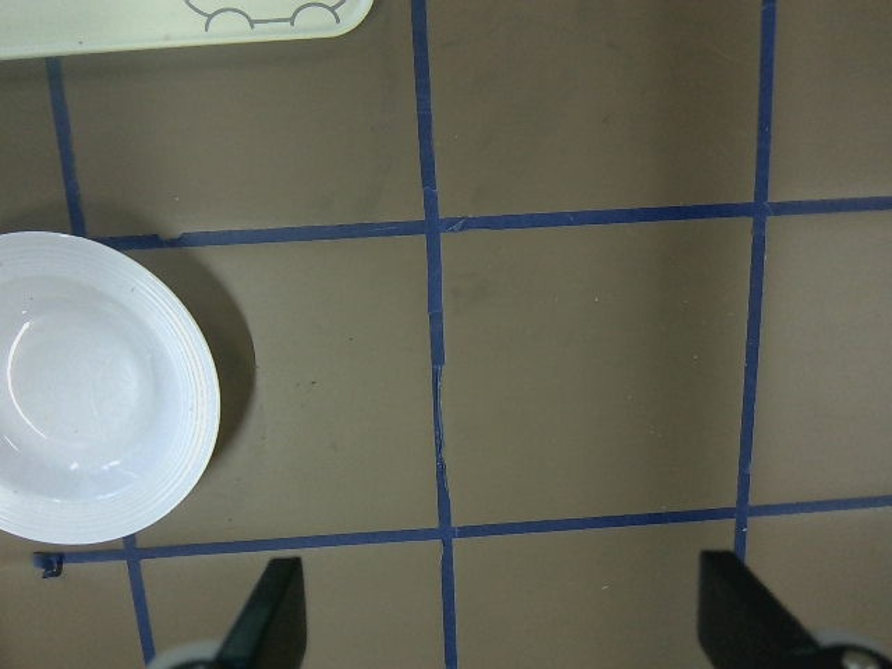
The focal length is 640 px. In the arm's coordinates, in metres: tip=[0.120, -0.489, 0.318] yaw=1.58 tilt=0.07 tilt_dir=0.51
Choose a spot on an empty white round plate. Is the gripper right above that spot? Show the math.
Empty white round plate: at (91, 404)
Going straight down, the gripper lands at: (451, 345)
Gap right in the picture ≈ -0.264 m
Gap up in the picture ≈ -0.037 m
Picture right, in the arm's axes = (cos(yaw), sin(yaw)) = (cos(1.58), sin(1.58)) = (-0.009, 1.000)
Picture up, in the arm's axes = (-sin(yaw), cos(yaw)) = (-1.000, -0.009)
Move = gap right × picture right + gap up × picture up = -0.264 × (-0.009, 1.000) + (-0.037) × (-1.000, -0.009) = (0.039, -0.264) m
New position = tip + move = (0.120, -0.489) + (0.039, -0.264) = (0.159, -0.753) m
Length of the move = √(0.039² + (-0.264)²) = 0.267 m
Lined up (within 0.02 m)? 0.267 ≥ 0.02, so no
